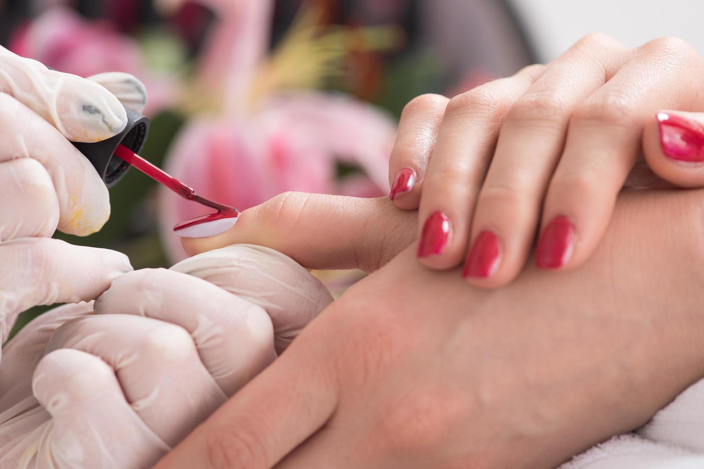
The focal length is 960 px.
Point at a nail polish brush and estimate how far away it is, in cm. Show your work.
Location: (129, 157)
Endpoints: (73, 142), (236, 217)
Size in pixels = √((236 - 73)² + (217 - 142)²) = 179 px
True size ≈ 4.1 cm
Distance = focal length × true size / size in pixels = 960 × 4.1 / 179 = 22.0 cm
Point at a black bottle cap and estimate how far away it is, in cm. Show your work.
Location: (111, 144)
Endpoints: (96, 169), (145, 117)
Size in pixels = √((145 - 96)² + (169 - 117)²) = 71 px
True size ≈ 1.6 cm
Distance = focal length × true size / size in pixels = 960 × 1.6 / 71 = 21.6 cm
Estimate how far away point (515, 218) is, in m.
0.190
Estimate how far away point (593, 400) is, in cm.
19.8
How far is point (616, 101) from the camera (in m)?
0.201
